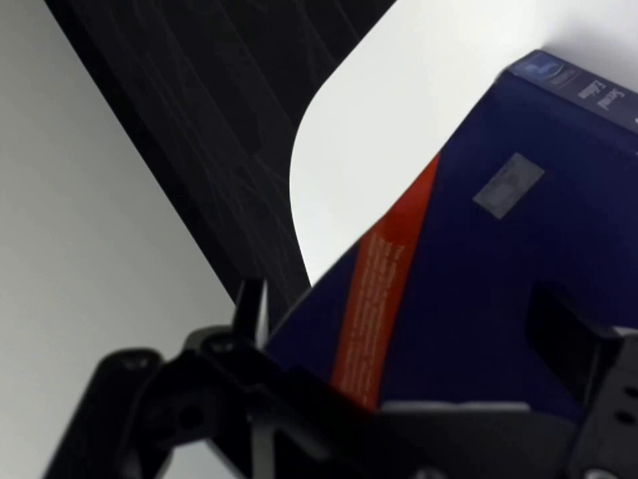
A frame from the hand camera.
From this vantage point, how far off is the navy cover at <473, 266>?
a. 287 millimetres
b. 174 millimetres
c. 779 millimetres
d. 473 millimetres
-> b.
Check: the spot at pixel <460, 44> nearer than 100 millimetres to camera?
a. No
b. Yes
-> a.
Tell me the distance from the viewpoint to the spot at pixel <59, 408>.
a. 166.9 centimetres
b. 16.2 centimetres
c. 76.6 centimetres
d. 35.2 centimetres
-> a.
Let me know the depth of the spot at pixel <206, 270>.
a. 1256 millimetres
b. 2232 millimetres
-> b.
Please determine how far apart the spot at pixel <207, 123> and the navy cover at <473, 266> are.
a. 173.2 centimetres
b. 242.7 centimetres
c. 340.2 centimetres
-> a.
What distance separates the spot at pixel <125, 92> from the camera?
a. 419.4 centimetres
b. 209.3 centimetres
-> b.
